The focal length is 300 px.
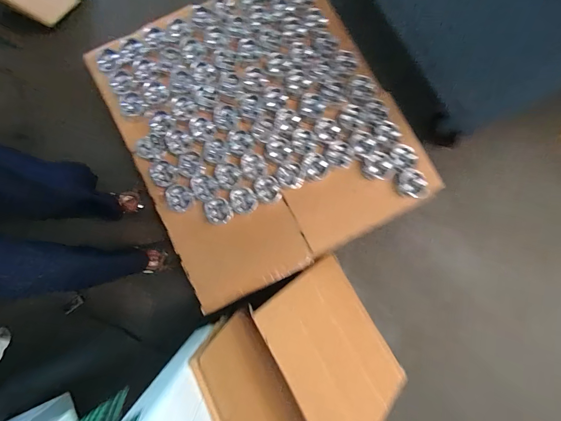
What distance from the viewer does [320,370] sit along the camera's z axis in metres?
0.875

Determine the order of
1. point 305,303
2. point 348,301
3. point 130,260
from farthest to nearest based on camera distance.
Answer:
point 348,301 → point 305,303 → point 130,260

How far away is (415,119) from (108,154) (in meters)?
1.184

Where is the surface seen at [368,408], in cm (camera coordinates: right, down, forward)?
(25.6, 58.0, 92.0)

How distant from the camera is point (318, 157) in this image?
3.189 feet

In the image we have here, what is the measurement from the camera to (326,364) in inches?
35.30

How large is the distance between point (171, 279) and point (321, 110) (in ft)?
2.602

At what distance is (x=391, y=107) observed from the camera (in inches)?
39.12

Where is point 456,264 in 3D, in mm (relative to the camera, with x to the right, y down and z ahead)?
(610, 184, 1075)

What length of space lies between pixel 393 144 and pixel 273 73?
1.521 feet

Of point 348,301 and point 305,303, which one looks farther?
point 348,301

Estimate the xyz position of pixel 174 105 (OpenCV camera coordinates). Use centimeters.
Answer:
(-35.3, -35.1, 97.9)

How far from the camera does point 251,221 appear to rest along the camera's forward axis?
100.6 centimetres

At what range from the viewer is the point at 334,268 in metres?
1.028

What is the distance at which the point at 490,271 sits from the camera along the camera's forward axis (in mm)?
1083

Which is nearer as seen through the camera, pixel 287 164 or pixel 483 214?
pixel 287 164

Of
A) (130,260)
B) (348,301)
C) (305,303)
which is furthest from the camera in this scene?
(348,301)

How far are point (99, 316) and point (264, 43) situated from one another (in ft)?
3.576

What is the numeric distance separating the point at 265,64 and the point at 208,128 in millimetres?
293

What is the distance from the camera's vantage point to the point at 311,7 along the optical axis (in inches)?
40.07

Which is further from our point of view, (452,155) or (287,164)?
(452,155)

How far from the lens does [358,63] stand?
3.330 ft

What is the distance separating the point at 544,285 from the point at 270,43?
1274mm
